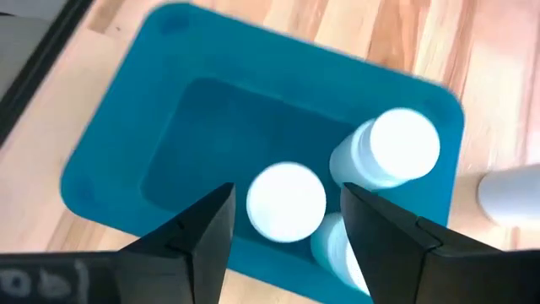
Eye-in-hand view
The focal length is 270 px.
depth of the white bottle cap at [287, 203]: 12.7 centimeters.
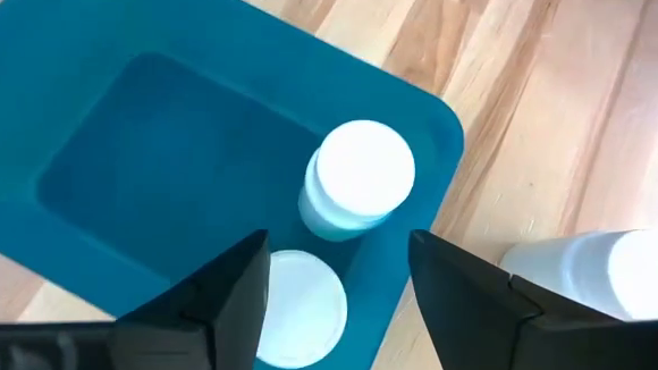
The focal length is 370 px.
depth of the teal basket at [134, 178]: 19.1 centimeters.
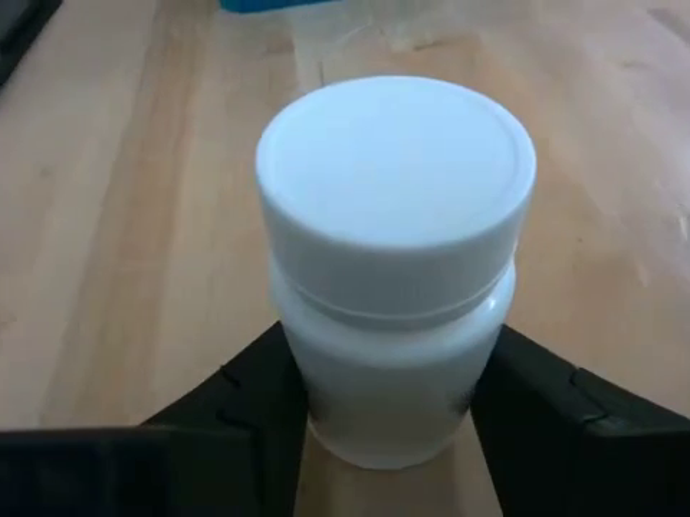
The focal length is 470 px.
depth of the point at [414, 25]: 23.7 centimeters.
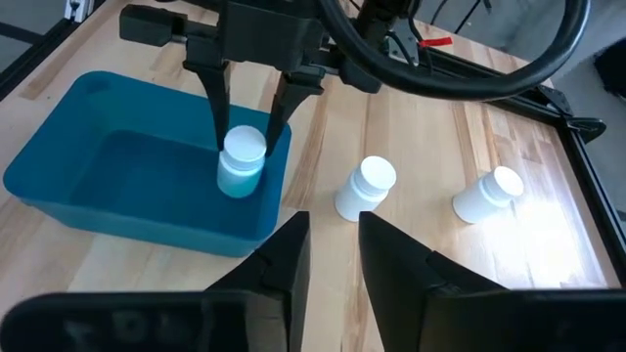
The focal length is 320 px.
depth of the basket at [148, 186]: 29.9 centimeters.
